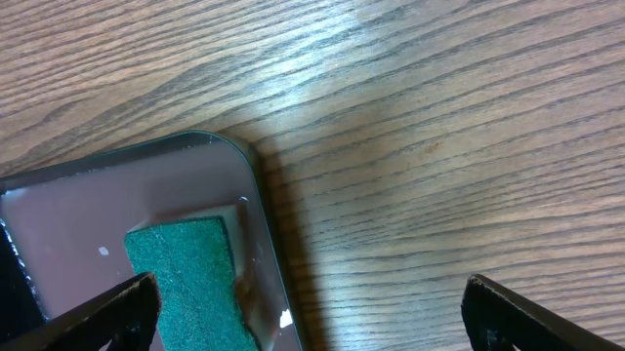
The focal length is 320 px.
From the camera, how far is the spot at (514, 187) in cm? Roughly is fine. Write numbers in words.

seventeen centimetres

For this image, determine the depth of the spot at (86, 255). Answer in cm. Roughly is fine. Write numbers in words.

twenty centimetres

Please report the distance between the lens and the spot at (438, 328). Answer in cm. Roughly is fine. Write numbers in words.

nineteen centimetres

